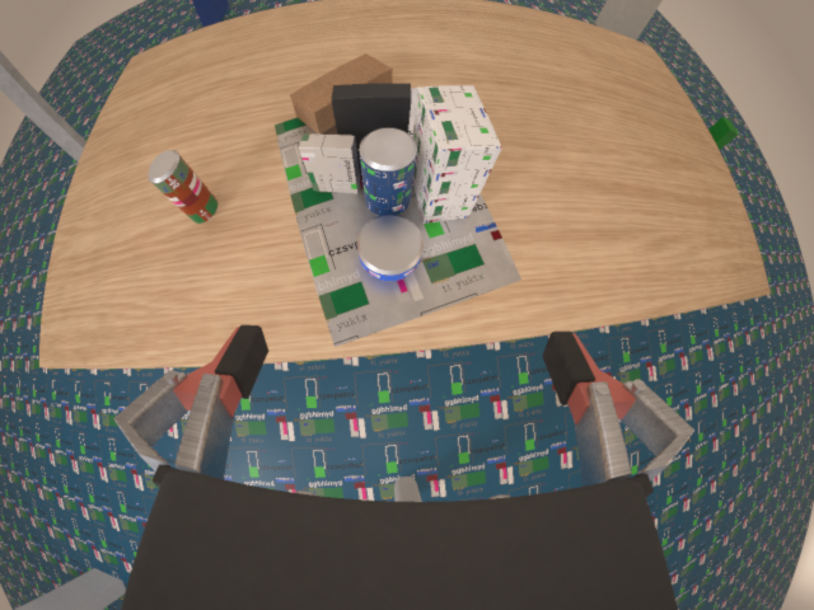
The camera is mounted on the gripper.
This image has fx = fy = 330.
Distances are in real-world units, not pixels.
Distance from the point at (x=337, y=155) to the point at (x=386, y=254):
14.0 cm
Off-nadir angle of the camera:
13 degrees
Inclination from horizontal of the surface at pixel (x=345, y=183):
90 degrees
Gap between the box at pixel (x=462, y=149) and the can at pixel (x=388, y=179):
0.9 cm
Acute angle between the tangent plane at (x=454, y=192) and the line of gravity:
0 degrees
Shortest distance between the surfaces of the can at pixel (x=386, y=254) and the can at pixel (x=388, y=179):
0.9 cm
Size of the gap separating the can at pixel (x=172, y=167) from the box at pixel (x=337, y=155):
15.9 cm
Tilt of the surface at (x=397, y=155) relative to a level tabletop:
1 degree
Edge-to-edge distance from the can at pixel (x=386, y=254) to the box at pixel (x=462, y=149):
2.2 cm
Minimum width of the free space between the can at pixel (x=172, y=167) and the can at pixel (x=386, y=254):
24.2 cm
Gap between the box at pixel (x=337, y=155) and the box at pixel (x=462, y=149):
7.7 cm
